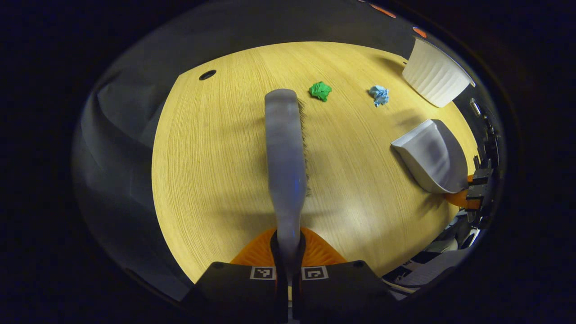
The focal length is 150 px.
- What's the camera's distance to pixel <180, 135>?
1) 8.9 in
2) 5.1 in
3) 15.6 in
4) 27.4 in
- 1
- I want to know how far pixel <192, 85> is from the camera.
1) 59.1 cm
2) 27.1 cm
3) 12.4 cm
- 2
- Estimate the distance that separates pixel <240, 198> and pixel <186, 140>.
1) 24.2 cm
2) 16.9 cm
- 2
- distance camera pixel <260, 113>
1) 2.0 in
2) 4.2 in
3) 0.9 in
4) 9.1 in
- 4
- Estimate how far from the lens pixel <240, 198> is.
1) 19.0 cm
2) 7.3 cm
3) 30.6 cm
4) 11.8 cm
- 1
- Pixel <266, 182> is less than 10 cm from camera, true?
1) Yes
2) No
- 2
